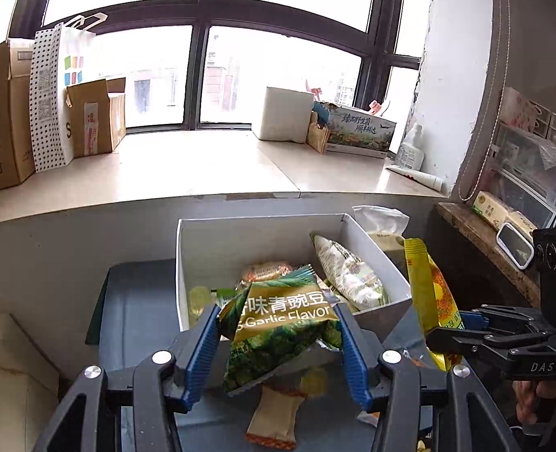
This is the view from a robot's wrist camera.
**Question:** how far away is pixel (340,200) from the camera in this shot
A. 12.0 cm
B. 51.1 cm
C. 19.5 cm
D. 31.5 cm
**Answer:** B

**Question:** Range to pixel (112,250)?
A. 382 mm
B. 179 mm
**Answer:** A

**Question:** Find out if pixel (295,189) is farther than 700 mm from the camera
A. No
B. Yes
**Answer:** A

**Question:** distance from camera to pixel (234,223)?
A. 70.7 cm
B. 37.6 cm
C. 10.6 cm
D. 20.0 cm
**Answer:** B

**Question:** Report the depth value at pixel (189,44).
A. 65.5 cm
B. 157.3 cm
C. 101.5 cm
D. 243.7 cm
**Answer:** A

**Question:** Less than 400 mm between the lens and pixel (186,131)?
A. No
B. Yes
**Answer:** A

